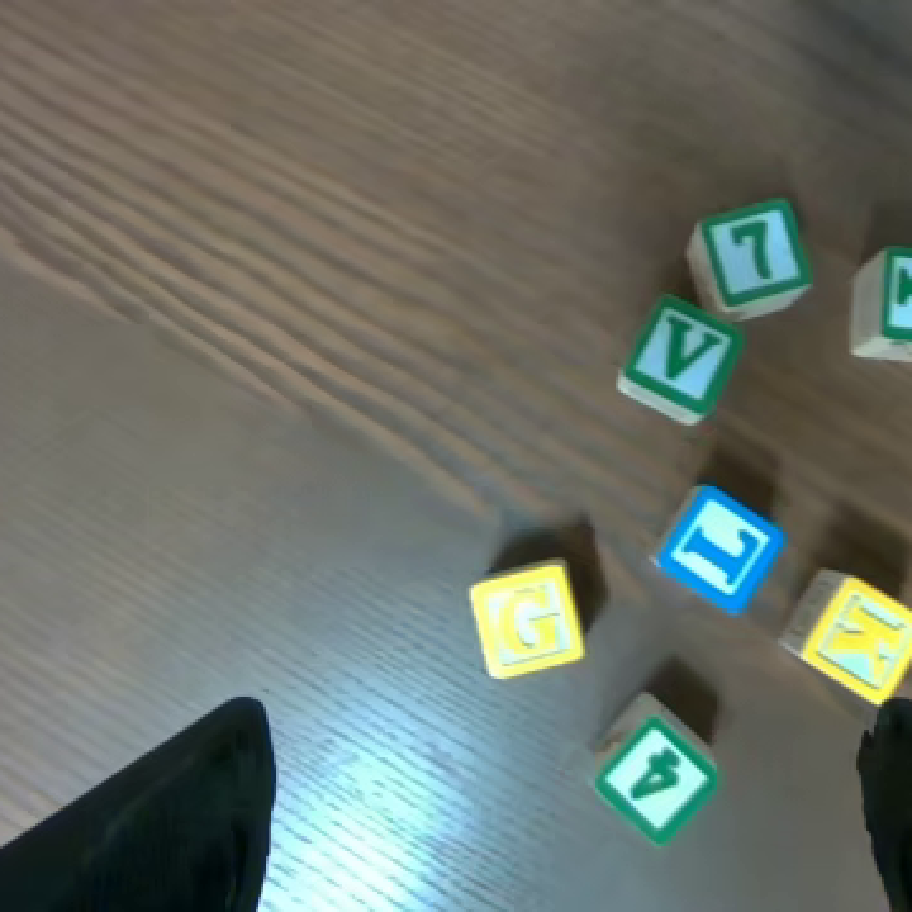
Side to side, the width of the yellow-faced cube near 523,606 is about 0.031 metres.
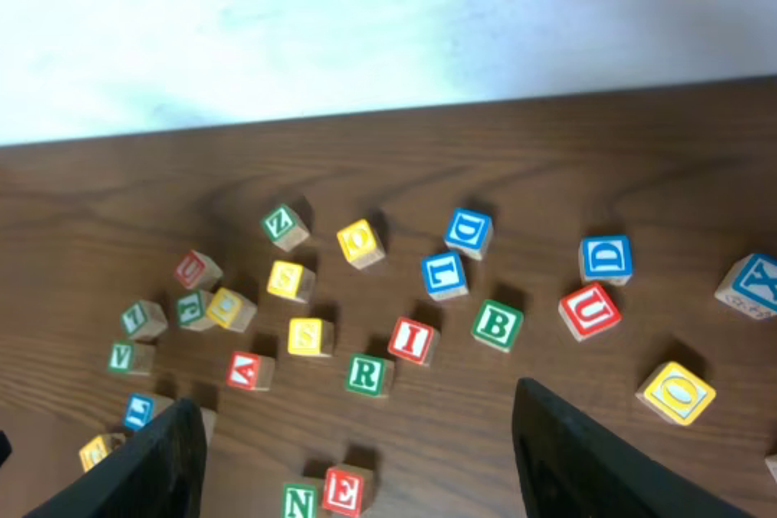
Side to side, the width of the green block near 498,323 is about 0.031 metres.
